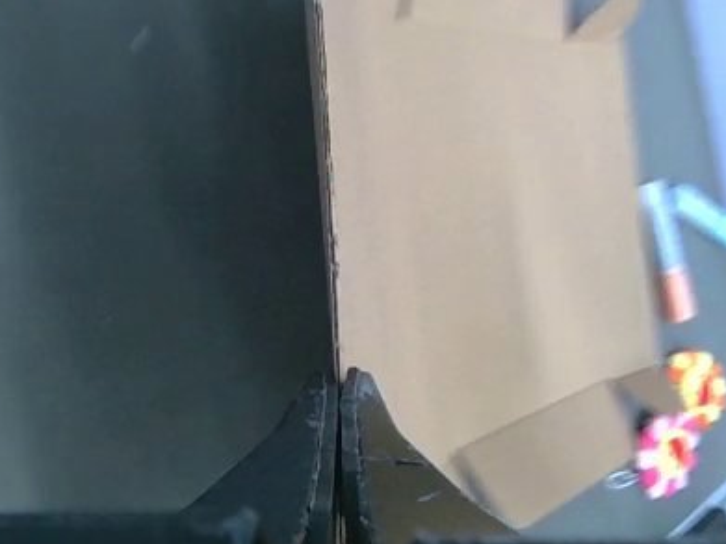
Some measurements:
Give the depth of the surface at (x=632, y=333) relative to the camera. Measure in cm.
57 cm
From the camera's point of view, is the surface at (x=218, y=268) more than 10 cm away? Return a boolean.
true
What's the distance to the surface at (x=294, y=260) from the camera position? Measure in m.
0.37 m
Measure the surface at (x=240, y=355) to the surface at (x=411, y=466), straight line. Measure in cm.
26 cm
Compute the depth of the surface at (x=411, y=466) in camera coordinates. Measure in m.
0.09 m
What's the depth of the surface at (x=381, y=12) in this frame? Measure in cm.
40 cm
